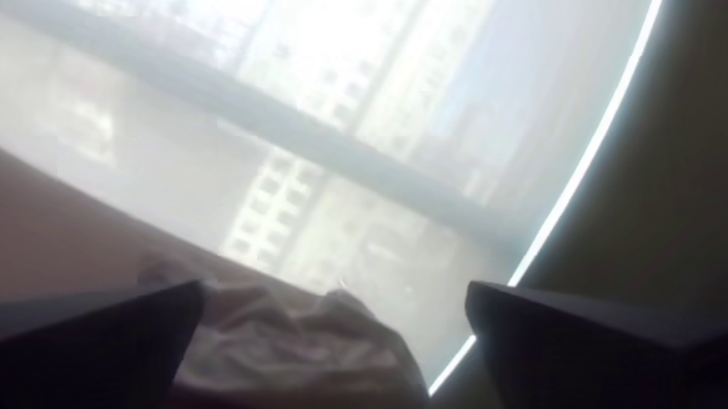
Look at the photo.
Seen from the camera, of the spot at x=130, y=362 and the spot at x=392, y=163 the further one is the spot at x=392, y=163.
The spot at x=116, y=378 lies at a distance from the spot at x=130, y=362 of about 5 mm.
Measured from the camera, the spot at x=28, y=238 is 325 mm away.
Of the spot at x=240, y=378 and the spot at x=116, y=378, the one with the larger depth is the spot at x=240, y=378.
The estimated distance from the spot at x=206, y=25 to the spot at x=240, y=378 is 486 mm.
